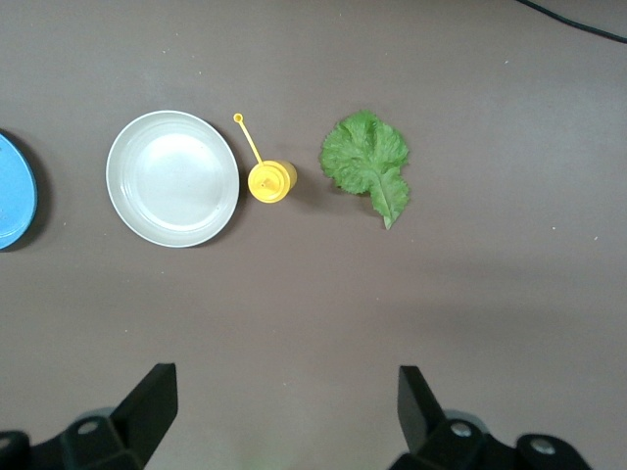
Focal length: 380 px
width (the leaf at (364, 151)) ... 5.6 inches
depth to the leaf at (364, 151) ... 21.3 inches
